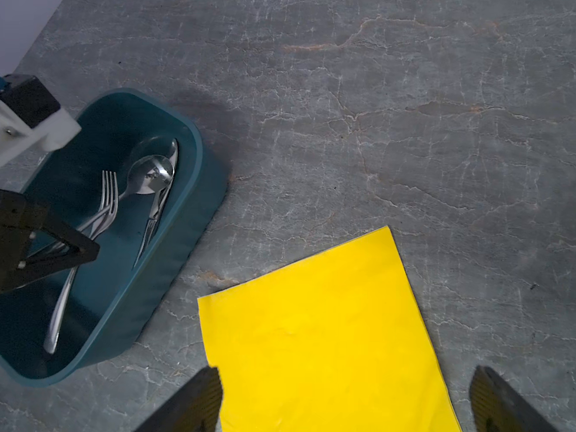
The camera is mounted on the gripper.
### Which of the point at (127, 225) and the grey table near (465, 145) is at the greater distance from the camera?
the point at (127, 225)

### How far from the camera would you say the point at (100, 213) is?
37.6 centimeters

### What's the range from the camera to the paper napkin near (329, 362)?
25.7 centimeters

